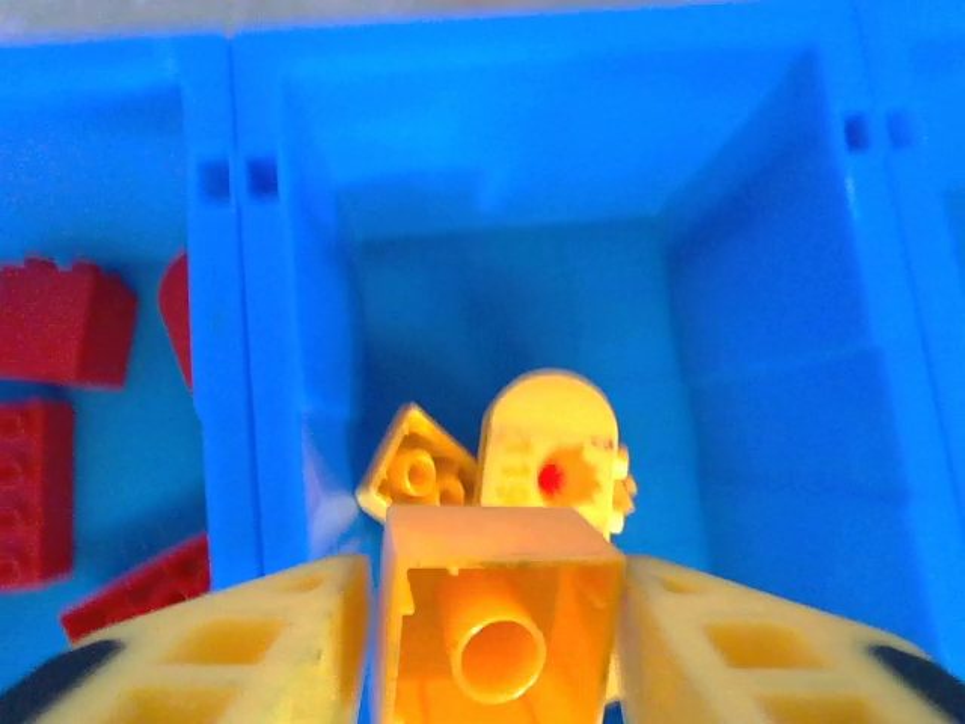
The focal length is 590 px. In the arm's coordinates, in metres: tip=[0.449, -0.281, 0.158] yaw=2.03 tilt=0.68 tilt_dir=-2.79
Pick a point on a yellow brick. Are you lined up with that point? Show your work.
Yellow brick: at (501, 619)
Spot straight below the gripper: (489, 546)
Offset right in the image ≈ 0.000 m
Offset up in the image ≈ -0.007 m
Image right, in the arm's axes = (cos(yaw), sin(yaw)) = (cos(2.03), sin(2.03)) = (-0.443, 0.896)
Image up, in the arm's axes = (-sin(yaw), cos(yaw)) = (-0.896, -0.443)
Move = offset right × image right + offset up × image up = 0.000 × (-0.443, 0.896) + (-0.007) × (-0.896, -0.443) = (0.006, 0.003) m
Goal = tip + move = (0.449, -0.281) + (0.006, 0.003) = (0.455, -0.278) m
Length of the move = √(0.006² + 0.003²) = 0.007 m
Lined up (within 0.02 m)? 0.007 < 0.02, so yes
